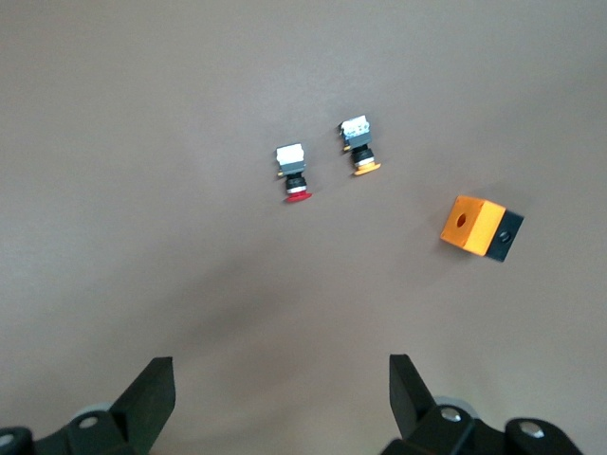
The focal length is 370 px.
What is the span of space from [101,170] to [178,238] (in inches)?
5.49

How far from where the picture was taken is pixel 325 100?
518 millimetres

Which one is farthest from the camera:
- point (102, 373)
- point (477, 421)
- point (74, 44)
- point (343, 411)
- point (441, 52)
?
point (343, 411)

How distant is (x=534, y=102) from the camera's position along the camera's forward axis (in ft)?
1.80

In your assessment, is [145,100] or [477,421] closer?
[477,421]

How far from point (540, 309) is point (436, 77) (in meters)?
0.42

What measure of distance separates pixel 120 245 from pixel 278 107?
0.30 m

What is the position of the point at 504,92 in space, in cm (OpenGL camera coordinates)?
(29.5, 20.3, -54.1)

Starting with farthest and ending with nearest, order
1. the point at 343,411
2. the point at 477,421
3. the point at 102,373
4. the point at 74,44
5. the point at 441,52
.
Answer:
the point at 343,411
the point at 102,373
the point at 441,52
the point at 74,44
the point at 477,421

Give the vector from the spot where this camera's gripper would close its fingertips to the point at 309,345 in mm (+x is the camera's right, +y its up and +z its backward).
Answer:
(17, -126, -420)

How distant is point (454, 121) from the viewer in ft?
1.78

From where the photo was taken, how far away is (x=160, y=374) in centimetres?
13.6

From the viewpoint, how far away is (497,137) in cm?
55.3

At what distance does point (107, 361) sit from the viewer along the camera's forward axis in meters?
0.56

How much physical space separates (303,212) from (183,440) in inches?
16.50

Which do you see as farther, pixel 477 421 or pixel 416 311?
pixel 416 311

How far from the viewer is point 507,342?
0.62 metres

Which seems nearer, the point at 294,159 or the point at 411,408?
the point at 411,408

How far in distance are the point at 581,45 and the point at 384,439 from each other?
69.8 centimetres

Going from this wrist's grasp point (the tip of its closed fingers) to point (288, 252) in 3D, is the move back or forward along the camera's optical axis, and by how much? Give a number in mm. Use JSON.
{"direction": "forward", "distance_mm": 389}

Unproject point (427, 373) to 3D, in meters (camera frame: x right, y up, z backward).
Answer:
(0.205, -0.245, -0.616)

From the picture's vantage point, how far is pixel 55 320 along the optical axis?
0.54 meters

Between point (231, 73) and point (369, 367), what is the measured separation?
19.56 inches

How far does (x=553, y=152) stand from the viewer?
56.5 centimetres

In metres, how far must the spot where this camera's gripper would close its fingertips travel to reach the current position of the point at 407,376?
0.06

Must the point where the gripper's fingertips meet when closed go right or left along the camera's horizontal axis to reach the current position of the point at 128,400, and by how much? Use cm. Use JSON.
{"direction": "left", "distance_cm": 4.5}

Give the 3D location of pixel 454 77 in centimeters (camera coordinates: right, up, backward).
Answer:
(21.7, 22.1, -53.0)
